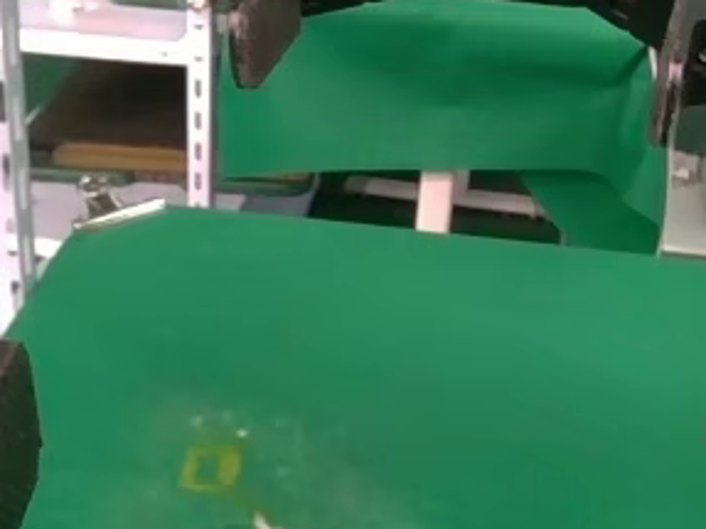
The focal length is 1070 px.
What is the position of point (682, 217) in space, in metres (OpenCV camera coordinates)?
(0.656, -0.091, 2.179)

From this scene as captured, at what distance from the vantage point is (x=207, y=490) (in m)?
0.578

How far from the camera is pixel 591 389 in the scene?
0.687 meters

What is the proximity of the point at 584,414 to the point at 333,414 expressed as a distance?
15.5 cm

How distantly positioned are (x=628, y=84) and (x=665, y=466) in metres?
0.806

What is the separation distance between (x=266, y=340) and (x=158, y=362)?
7.4 cm

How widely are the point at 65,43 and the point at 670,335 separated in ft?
3.418

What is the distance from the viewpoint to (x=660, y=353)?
72.9 centimetres

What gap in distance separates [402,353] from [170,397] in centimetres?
15.6

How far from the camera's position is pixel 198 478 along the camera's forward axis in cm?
58.5

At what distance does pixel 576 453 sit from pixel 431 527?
0.113 metres

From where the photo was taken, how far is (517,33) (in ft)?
4.413

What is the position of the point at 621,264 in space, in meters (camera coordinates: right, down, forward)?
(0.201, 0.001, 0.820)

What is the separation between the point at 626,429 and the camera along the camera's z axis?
25.78 inches

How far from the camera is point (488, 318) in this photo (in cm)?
74.6

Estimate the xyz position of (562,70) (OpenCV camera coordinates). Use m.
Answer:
(0.259, -0.241, 1.361)

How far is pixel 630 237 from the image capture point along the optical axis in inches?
58.82

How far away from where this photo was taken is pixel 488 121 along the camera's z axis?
144.1cm
